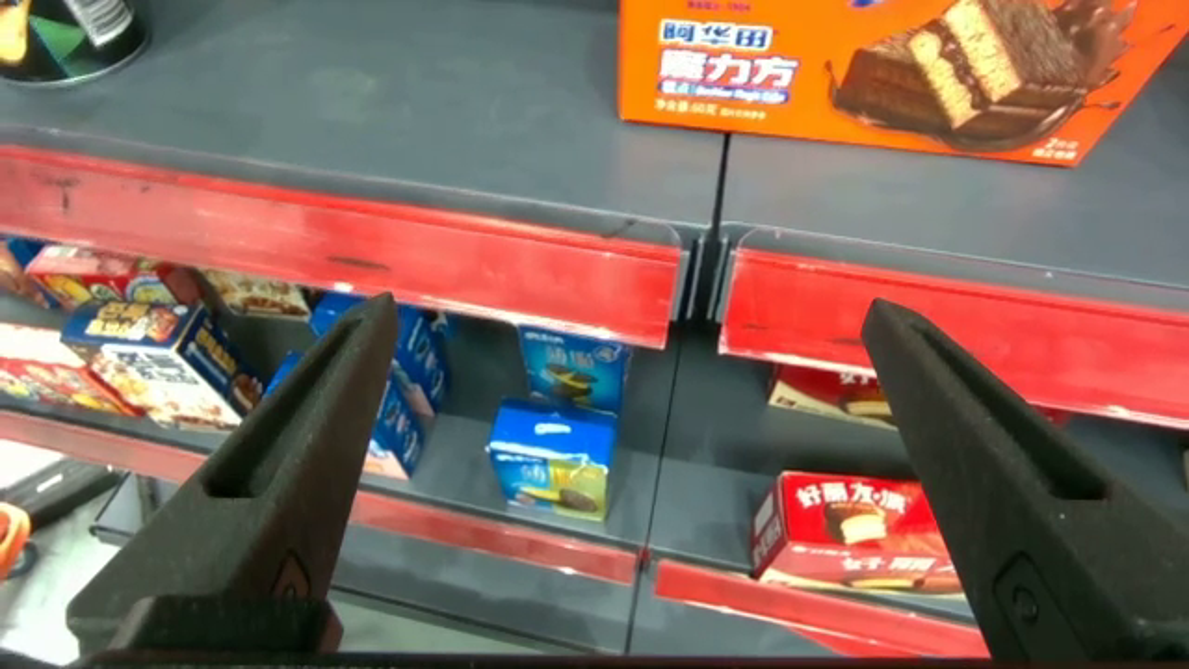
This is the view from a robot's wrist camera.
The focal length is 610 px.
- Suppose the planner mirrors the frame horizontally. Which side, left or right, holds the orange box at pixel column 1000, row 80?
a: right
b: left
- b
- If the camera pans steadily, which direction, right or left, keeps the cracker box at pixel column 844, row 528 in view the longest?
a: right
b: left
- a
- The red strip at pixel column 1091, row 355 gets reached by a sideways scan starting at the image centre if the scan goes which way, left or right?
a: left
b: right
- b
